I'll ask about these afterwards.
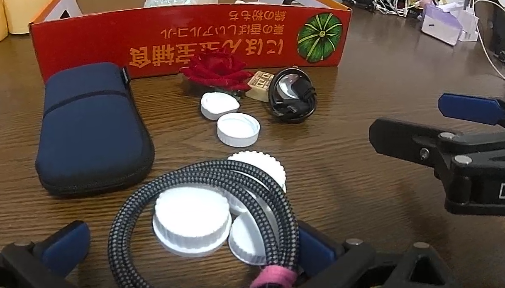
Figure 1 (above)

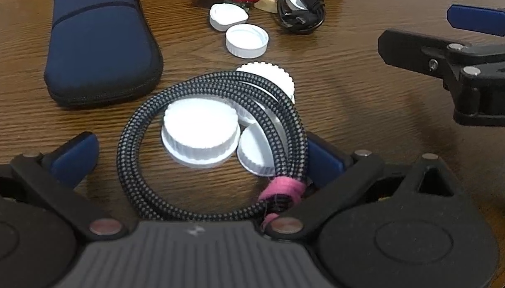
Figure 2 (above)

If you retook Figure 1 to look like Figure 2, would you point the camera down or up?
Down.
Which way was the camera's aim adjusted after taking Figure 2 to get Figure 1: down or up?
Up.
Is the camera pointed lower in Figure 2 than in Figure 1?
Yes.
